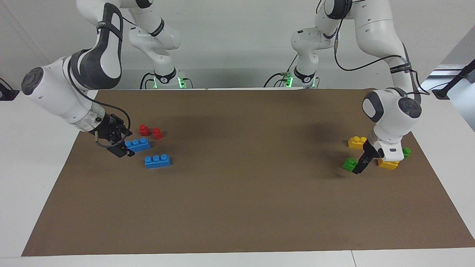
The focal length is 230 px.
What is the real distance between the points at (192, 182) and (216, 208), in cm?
14.6
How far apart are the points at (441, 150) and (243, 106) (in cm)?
94.0
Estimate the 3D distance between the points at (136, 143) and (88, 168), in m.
0.218
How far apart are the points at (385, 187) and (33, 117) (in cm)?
163.1
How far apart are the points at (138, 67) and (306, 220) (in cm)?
169.2
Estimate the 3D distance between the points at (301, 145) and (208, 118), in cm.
46.5
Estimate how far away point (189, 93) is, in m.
1.220
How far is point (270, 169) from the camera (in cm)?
96.8
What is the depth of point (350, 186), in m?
0.927
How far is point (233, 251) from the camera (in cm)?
78.1
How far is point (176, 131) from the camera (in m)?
1.077
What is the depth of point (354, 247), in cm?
79.4
